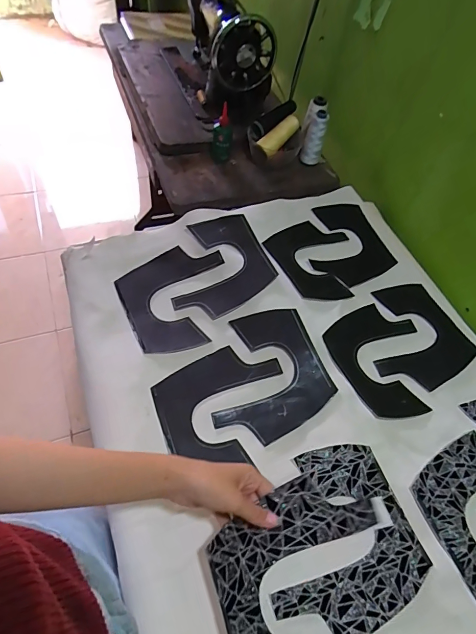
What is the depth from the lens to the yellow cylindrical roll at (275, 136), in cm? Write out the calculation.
Opposite edges: (262, 150), (298, 119)
Actual size across the view ≈ 10.3 cm
Size in the image = √((298 − 262)² + (150 − 119)²) = 48 px
Focal length ≈ 390 px
Depth = focal length × actual size / size in the image = 390 × 10.3 / 48 = 83.7 cm
